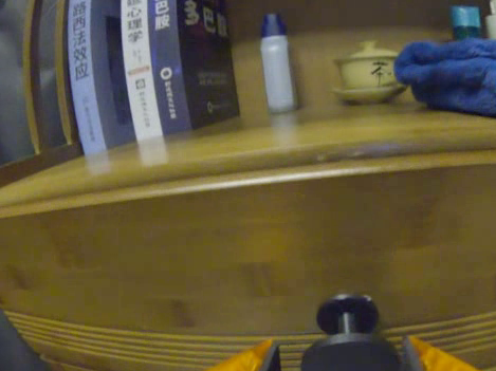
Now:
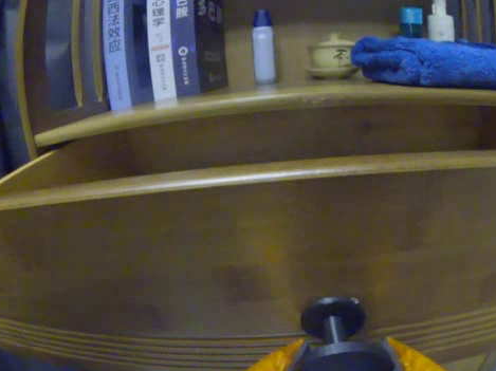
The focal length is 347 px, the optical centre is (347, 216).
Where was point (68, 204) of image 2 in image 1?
moved
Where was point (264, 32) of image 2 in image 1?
[277, 43]
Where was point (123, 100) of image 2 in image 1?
[96, 142]
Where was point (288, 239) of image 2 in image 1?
moved
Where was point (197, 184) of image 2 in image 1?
moved
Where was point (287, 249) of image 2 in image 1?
moved
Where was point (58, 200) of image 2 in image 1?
moved
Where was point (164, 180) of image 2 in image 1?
moved
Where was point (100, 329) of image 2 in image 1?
moved
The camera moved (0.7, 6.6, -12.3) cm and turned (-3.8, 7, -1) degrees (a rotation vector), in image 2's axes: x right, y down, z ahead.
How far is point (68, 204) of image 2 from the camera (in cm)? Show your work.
Match in image 1: it moved, so can't triangulate
Depth ≈ 11.1 cm
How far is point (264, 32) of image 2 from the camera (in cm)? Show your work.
Match in image 1: (277, 43)
Lens distortion: too large to triangulate
Depth ≈ 42.6 cm
